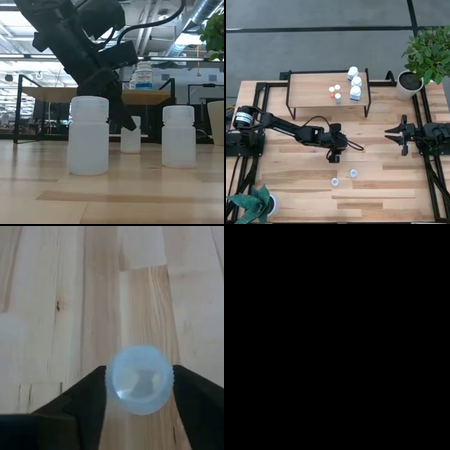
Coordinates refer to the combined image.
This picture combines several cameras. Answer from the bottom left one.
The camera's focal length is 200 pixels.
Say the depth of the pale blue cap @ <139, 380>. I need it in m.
0.089
